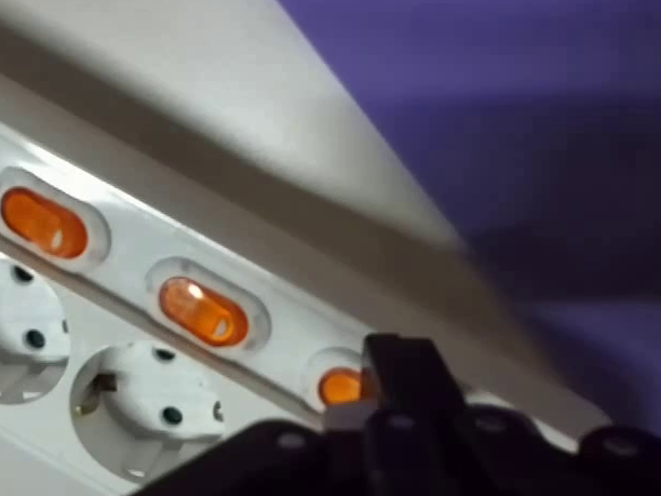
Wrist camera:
The spot at pixel (313, 152) — depth in inches?
8.0 in.
Roughly how far is the spot at pixel (113, 32) from the spot at pixel (471, 96) in the actual scene in inches?
3.6 in.
Between the spot at pixel (471, 96) and the spot at pixel (364, 343), which is nearer the lens?
The spot at pixel (364, 343).
need distance the spot at pixel (157, 370) to the spot at pixel (364, 343)
Report lengths in inches.
2.5 in.
